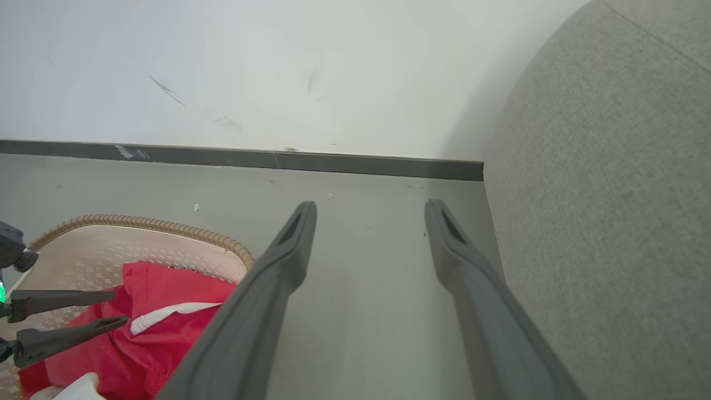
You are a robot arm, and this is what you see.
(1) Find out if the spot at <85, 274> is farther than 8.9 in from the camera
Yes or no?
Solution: Yes
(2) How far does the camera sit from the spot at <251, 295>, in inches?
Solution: 2.7 in
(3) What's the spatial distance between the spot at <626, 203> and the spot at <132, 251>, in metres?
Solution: 0.478 m
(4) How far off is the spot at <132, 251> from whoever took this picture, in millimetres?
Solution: 345 mm
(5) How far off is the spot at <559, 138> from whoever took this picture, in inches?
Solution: 7.8 in
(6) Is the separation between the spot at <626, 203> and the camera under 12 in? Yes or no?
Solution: Yes
